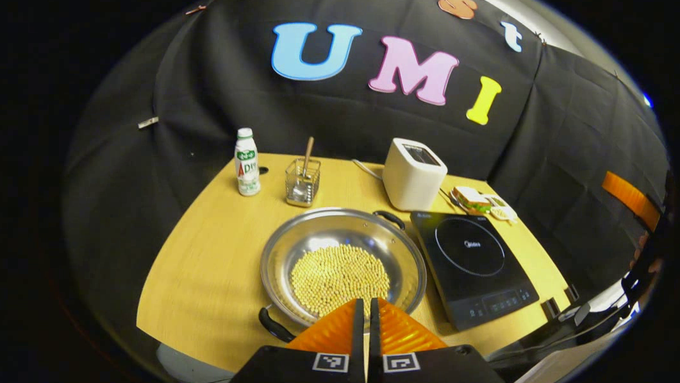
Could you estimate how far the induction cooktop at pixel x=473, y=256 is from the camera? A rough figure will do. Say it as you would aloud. Thirteen inches
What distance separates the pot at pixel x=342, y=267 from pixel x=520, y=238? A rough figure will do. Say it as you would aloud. Twenty-four inches
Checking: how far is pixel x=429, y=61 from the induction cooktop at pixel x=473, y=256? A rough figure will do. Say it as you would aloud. Thirty-four inches
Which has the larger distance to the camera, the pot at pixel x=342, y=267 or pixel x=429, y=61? Pixel x=429, y=61
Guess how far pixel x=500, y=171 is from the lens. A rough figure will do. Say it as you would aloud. Forty inches
